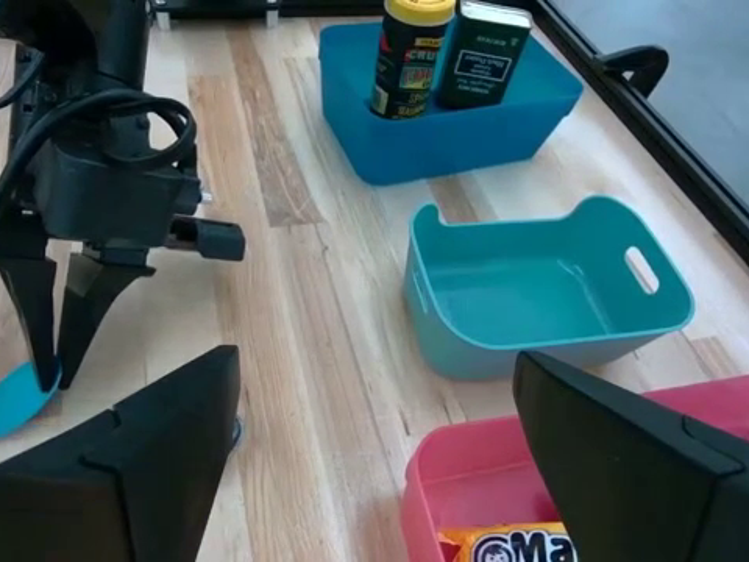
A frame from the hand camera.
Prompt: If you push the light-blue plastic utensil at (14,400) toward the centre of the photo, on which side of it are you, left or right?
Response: left

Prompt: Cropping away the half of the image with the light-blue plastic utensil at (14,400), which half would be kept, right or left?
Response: right

